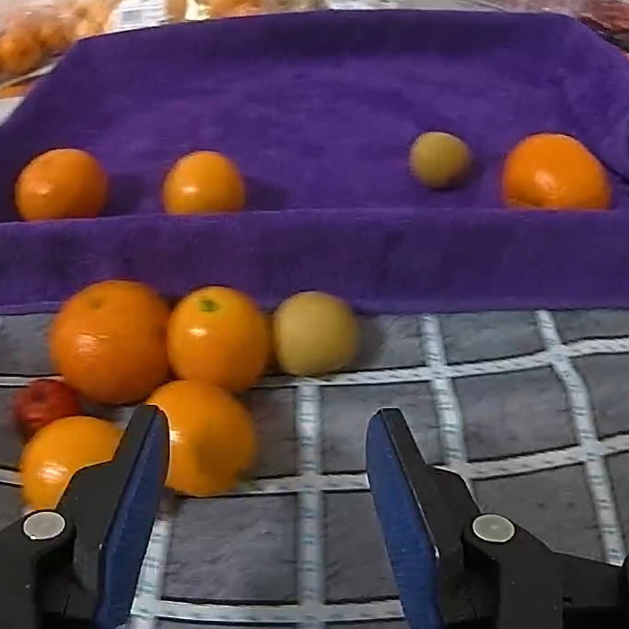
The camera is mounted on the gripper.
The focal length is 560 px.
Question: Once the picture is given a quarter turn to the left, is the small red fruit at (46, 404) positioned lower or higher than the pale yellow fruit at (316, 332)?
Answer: lower

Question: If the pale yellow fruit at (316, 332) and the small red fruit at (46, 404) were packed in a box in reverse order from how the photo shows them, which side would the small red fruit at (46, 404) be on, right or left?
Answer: right

